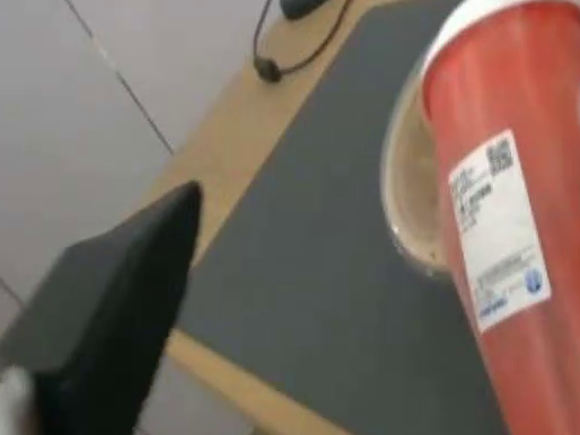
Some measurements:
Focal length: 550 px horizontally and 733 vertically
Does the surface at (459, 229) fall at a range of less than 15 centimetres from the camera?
nope

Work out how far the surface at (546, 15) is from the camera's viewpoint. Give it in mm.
Around 233 millimetres.

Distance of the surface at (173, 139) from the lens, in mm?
Maybe 1343 millimetres.

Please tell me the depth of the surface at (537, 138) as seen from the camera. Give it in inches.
Depth: 8.6 inches.

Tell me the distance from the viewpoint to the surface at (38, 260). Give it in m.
I'd say 1.273 metres.

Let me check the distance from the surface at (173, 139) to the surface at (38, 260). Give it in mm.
Approximately 348 millimetres.

